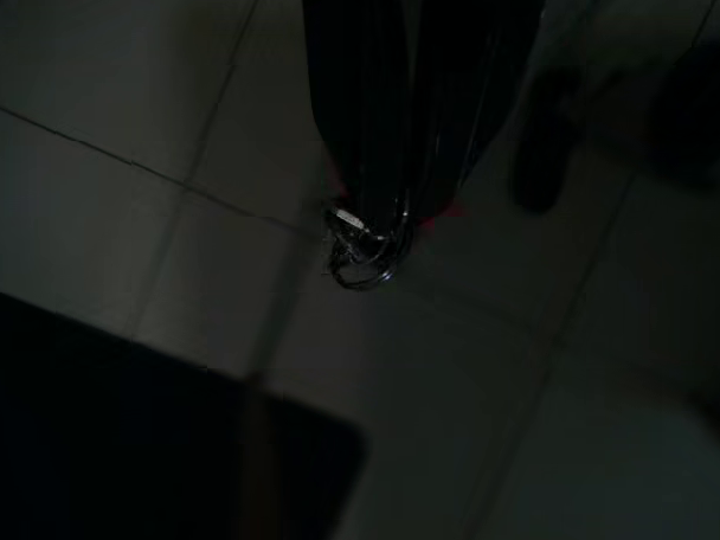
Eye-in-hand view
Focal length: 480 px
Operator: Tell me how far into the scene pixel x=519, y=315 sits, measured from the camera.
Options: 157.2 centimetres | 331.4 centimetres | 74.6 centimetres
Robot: 74.6 centimetres
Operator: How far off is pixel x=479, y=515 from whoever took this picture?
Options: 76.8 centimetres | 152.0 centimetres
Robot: 76.8 centimetres
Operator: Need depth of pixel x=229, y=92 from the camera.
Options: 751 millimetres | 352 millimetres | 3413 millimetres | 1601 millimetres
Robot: 751 millimetres
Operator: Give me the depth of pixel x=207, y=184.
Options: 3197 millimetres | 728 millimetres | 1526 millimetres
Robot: 728 millimetres
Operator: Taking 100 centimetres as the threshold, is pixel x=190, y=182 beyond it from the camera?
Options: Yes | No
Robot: No
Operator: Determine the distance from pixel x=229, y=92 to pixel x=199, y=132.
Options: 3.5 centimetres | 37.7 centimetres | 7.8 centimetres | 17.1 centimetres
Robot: 7.8 centimetres
